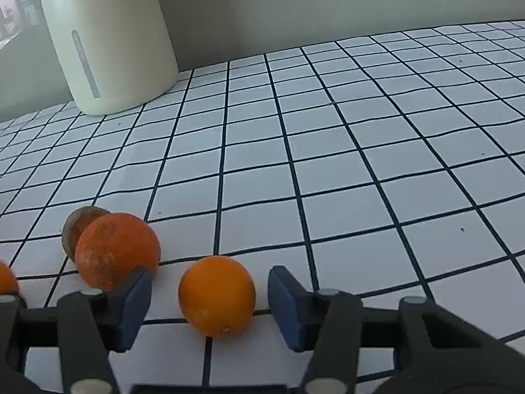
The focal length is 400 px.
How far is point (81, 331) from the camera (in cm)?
7.7
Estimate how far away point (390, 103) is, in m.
0.298
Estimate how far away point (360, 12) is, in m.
0.476
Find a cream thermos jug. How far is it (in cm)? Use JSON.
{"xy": [99, 0], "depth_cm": 37.4}
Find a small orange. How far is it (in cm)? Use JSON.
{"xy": [215, 290], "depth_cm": 13.3}
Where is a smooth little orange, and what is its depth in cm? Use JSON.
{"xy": [117, 242], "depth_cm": 18.0}
